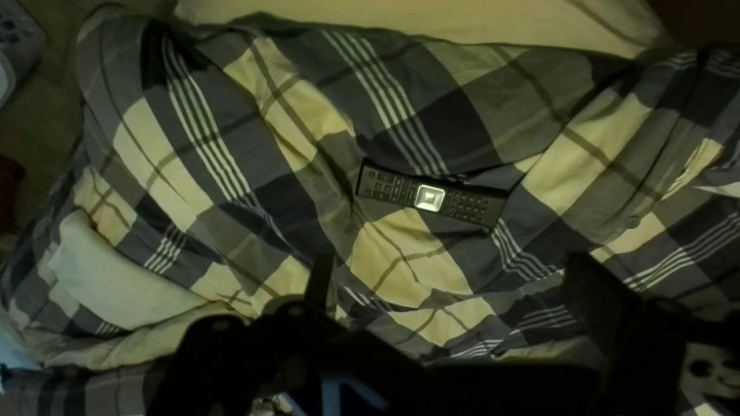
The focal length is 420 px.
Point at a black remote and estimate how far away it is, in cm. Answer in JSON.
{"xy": [471, 204], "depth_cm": 53.3}
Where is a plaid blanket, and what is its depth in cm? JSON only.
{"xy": [240, 113], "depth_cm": 48.5}
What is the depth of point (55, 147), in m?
1.49
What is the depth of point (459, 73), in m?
0.48
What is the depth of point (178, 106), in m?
0.49
